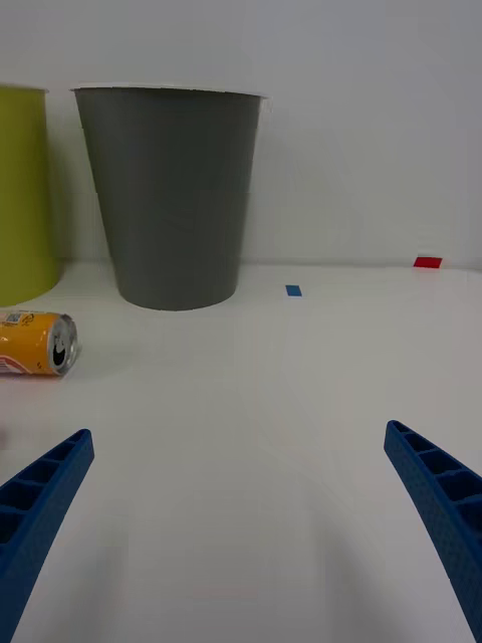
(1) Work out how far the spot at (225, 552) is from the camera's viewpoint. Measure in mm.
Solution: ~207 mm
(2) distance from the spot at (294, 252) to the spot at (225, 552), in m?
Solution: ~0.490 m
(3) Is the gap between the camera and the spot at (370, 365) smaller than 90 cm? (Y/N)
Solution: Y
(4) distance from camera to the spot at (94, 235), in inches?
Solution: ~23.3 in
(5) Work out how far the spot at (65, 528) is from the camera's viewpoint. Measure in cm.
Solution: ~21.5 cm
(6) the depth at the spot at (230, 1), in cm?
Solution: ~46.0 cm
